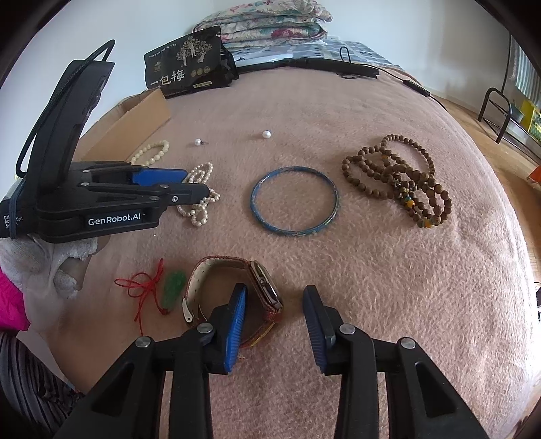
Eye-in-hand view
When you look at this picture and think about how far things are from the camera, which would you say is nearer, the point at x=438, y=249 or the point at x=265, y=128? the point at x=438, y=249
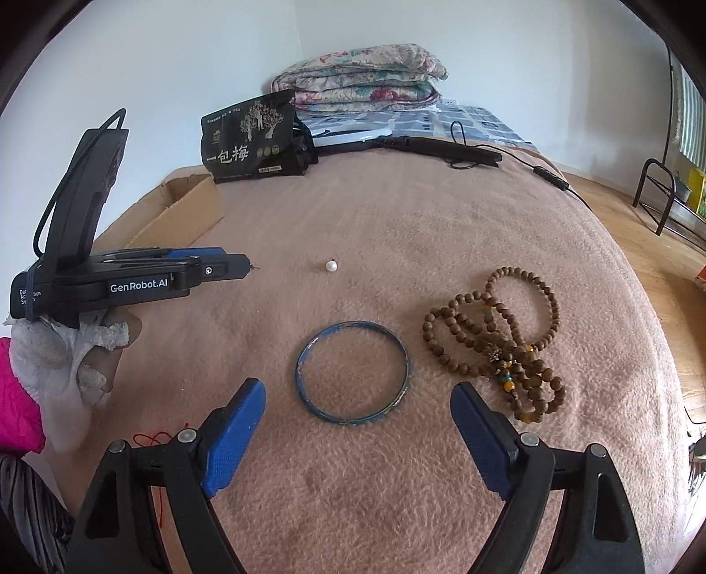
When you look at this picture and think about how far things are from the camera, which would you say is nearer, the point at x=433, y=310 or the point at x=480, y=107? the point at x=433, y=310
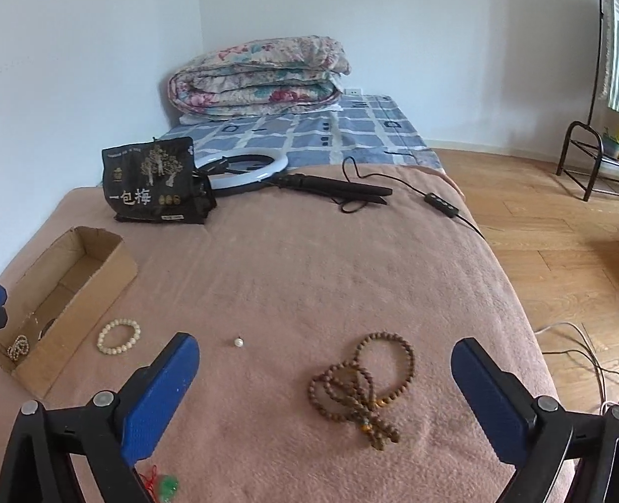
When you look at this picture and think about how far things are from the camera, which would you say is nearer, the point at x=316, y=253 or the point at x=551, y=167? the point at x=316, y=253
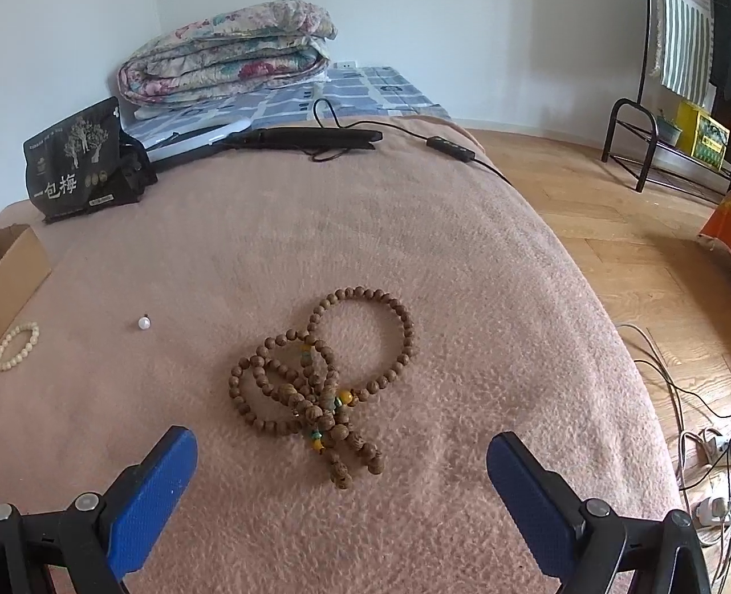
When you look at this picture and think about how far things are from the camera, which would you say is nearer, the point at x=250, y=213 or the point at x=507, y=276? the point at x=507, y=276
